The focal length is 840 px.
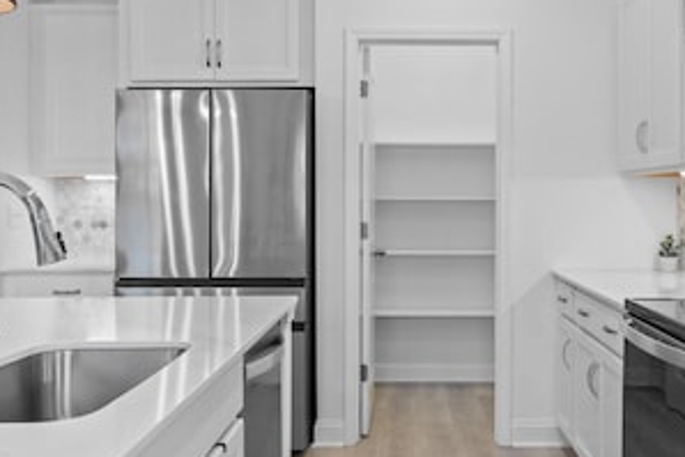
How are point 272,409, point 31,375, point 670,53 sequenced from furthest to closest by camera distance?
point 670,53 > point 272,409 > point 31,375

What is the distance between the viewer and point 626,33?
387cm

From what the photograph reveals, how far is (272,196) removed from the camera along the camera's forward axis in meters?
4.03

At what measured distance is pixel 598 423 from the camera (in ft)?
10.5

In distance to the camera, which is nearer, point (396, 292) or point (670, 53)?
point (670, 53)

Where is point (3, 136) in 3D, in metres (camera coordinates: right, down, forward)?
(-1.69, -0.46, 4.40)

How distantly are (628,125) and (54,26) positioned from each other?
3.04 m

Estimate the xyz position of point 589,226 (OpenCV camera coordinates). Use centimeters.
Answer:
(124, -1, 413)

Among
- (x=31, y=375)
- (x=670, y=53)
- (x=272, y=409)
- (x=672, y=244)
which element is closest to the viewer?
(x=31, y=375)

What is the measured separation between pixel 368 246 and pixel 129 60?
1.53m

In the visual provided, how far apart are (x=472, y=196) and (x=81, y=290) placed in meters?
2.55

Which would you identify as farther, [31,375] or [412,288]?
[412,288]

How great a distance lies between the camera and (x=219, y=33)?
4318 millimetres

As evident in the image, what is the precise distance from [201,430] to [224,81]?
2.89m

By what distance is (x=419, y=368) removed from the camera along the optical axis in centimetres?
567

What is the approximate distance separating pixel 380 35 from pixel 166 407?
3078mm

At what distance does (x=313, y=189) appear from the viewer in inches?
164

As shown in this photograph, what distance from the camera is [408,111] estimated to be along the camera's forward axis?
5.60 metres

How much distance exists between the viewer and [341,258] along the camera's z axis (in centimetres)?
422

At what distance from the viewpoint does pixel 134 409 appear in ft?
4.50

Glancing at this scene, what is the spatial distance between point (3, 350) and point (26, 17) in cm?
314

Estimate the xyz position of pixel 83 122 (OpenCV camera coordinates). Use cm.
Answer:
(-137, -57, 463)
